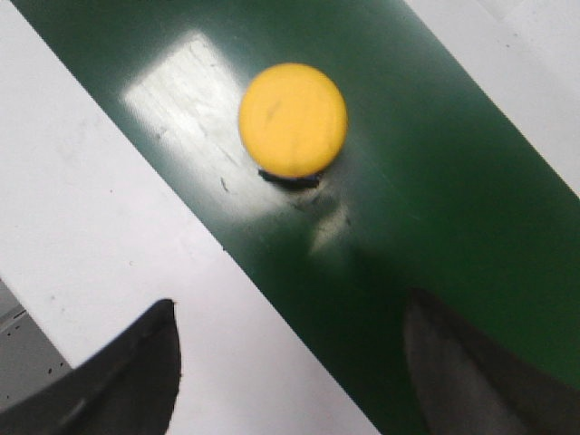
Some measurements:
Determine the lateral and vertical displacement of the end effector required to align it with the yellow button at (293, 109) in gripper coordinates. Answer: Left: 0.1 centimetres, up: 4.8 centimetres
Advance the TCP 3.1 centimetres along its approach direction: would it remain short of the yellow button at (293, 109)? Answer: Yes
